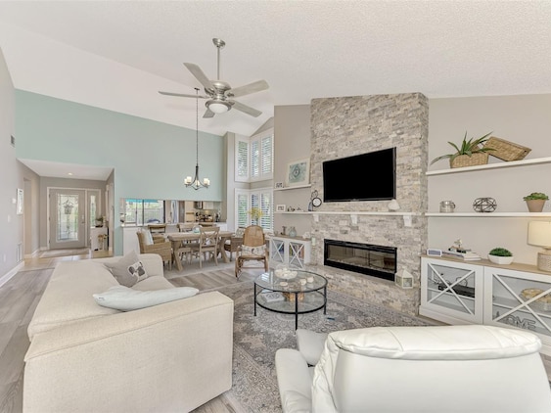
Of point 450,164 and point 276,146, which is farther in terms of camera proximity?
point 276,146

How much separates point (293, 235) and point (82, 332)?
4136 mm

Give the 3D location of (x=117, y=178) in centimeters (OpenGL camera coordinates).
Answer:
(-409, 72, -620)

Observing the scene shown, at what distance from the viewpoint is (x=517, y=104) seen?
276 cm

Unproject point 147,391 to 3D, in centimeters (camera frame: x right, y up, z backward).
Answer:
(-69, -99, -129)

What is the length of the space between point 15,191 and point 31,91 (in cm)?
215

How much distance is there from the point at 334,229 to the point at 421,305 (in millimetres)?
1629

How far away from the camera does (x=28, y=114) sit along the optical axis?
5018 mm

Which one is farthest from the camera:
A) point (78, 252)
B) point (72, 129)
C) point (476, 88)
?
point (78, 252)

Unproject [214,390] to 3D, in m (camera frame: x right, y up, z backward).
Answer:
(-0.40, -1.21, -1.60)

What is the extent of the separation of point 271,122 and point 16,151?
20.0 feet

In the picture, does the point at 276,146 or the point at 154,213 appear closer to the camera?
the point at 276,146

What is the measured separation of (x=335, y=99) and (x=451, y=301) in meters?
3.45

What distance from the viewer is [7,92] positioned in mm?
4350

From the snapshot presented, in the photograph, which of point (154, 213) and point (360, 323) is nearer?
point (360, 323)

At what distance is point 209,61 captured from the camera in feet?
10.6

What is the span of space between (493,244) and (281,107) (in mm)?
4442

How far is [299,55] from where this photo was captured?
276cm

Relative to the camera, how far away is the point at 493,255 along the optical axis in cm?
267

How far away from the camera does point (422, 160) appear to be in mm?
3241

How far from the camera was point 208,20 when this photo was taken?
2.35 m

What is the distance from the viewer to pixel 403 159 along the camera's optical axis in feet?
11.1

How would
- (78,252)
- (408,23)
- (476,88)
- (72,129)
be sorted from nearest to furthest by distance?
1. (408,23)
2. (476,88)
3. (72,129)
4. (78,252)
